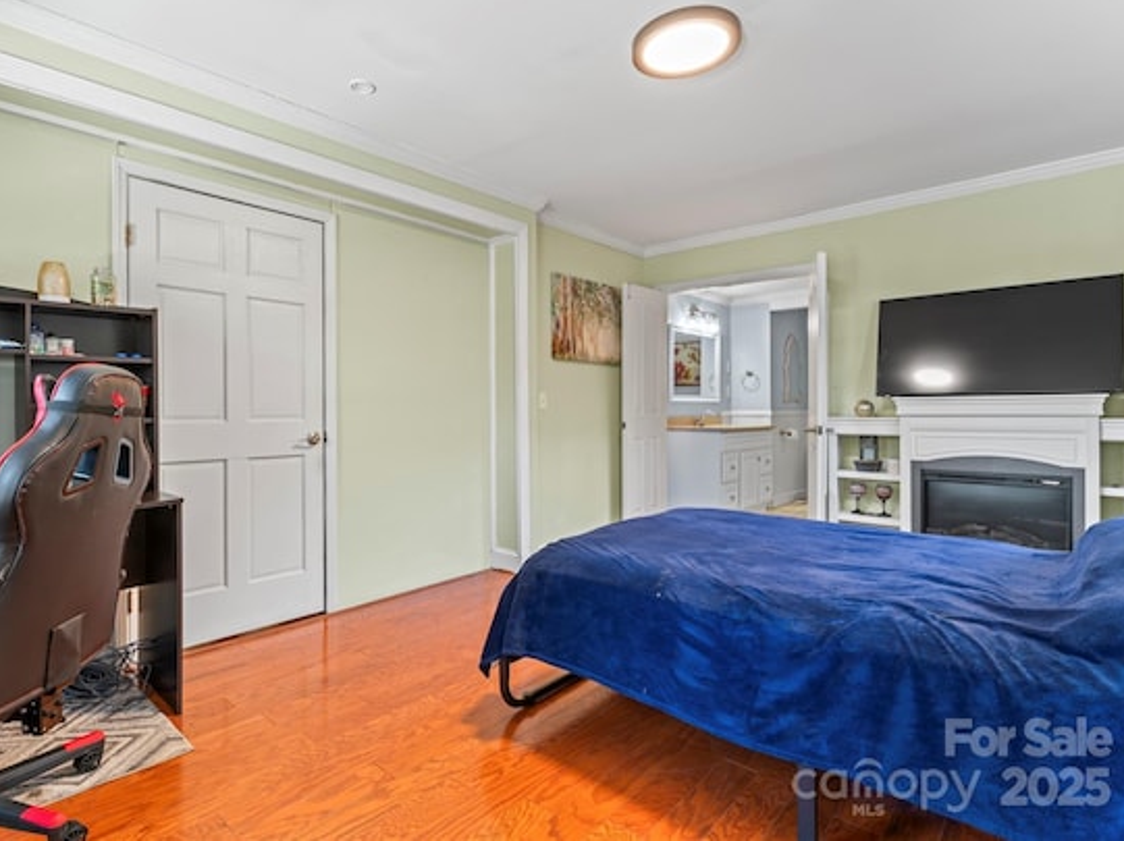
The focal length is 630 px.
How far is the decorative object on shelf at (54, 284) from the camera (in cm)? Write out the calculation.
Endpoints: (54, 260), (54, 302)
Real span: about 15.7 cm
Apparent span = 302 - 260 = 42 px
Distance = focal length * real span / apparent span = 630 * 15.7 / 42 = 235.5 cm
